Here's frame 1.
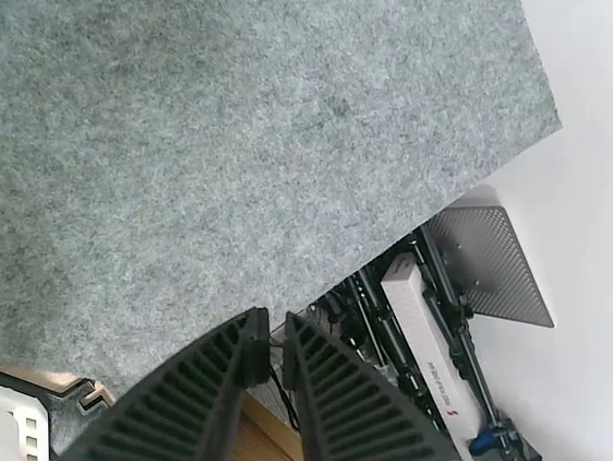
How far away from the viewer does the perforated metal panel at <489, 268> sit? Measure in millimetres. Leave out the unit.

1018

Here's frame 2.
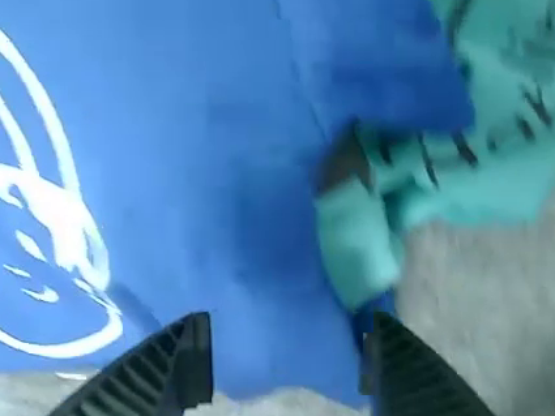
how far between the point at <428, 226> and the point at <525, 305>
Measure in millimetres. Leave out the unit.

47

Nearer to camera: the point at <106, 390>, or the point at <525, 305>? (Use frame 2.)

point at <106, 390>

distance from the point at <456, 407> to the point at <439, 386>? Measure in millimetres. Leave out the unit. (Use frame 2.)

6

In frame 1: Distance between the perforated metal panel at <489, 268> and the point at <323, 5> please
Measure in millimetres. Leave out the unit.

820

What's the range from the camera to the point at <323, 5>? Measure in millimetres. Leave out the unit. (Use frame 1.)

319

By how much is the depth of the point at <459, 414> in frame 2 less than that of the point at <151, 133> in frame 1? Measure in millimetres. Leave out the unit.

174

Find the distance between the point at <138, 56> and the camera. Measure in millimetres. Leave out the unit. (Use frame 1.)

266

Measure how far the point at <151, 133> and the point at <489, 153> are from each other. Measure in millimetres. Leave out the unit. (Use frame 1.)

267

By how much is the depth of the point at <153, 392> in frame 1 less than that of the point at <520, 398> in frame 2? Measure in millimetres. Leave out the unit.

139

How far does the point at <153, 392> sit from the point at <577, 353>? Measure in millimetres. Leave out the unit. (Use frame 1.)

1061

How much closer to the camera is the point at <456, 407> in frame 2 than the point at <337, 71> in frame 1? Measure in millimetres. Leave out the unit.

228

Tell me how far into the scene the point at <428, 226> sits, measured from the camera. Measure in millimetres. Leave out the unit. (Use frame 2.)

231

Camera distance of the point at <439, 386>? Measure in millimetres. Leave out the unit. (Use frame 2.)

105

